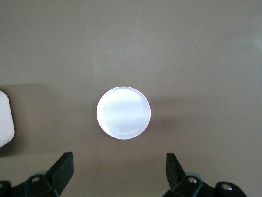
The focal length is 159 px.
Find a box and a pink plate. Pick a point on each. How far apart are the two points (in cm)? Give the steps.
Box: pixel (6, 119), depth ≈ 51.8 cm
Pink plate: pixel (123, 112), depth ≈ 56.0 cm
Gap in the image plane ≈ 38.6 cm
Depth gap = 56.0 − 51.8 = 4.2 cm
Straight-line distance = √(gap in the image plane² + depth gap²) = √(38.6² + 4.2²) = 38.8 cm
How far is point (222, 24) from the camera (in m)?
0.52
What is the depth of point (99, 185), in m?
0.60
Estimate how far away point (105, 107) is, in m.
0.56
